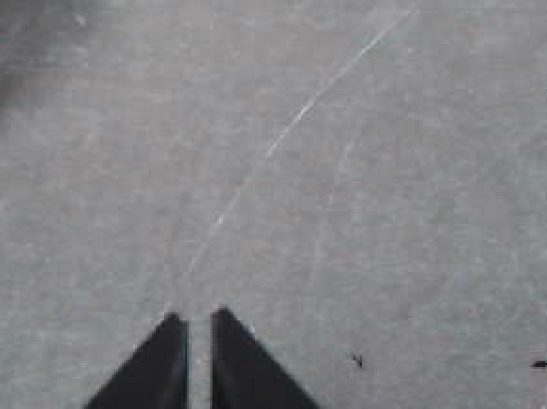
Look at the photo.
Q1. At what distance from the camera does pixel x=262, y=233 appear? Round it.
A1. About 0.29 m

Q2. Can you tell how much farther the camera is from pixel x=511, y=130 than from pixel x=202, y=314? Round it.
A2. About 0.08 m

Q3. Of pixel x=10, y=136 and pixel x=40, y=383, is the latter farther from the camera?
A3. No

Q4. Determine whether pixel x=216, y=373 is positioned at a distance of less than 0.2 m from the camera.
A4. Yes

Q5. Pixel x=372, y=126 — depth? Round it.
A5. About 0.34 m

